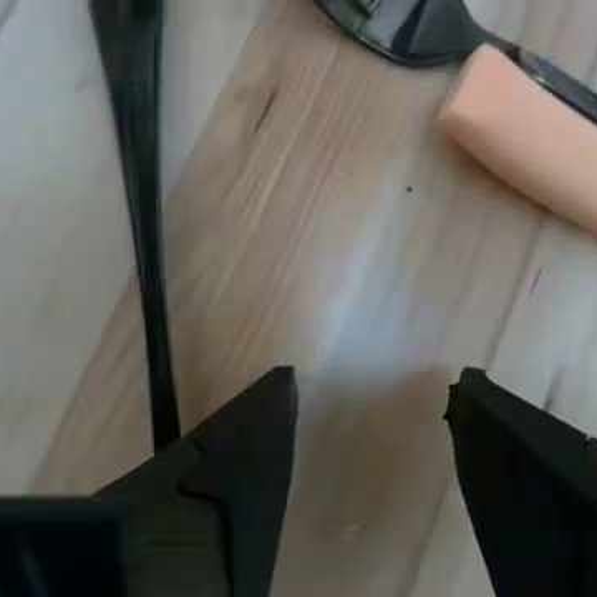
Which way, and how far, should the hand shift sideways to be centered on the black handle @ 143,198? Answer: 1.7 in left
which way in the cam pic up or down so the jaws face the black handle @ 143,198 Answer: up
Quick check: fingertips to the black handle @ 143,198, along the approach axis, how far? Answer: 0.2 in
